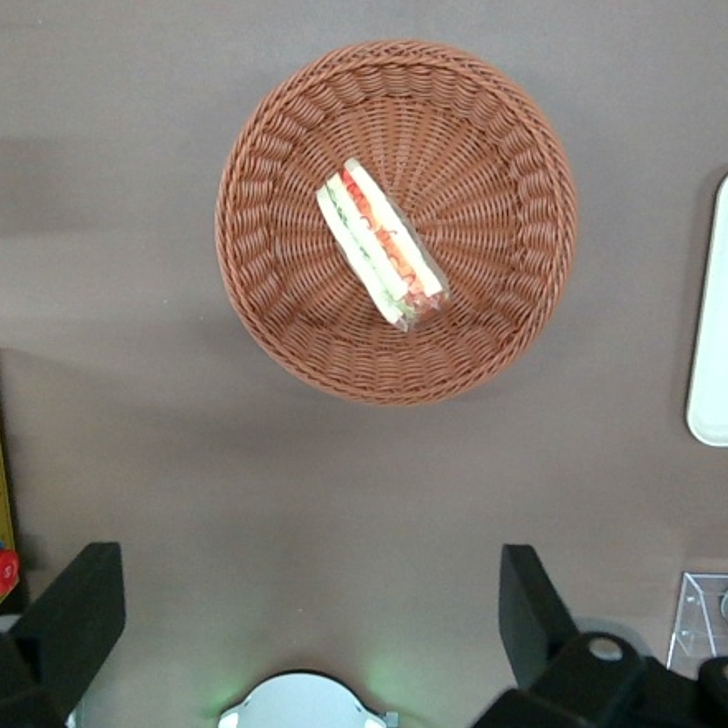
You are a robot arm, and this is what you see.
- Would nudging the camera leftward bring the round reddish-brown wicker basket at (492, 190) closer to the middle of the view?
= no
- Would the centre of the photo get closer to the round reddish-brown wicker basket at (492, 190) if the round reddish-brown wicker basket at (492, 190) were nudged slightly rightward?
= no
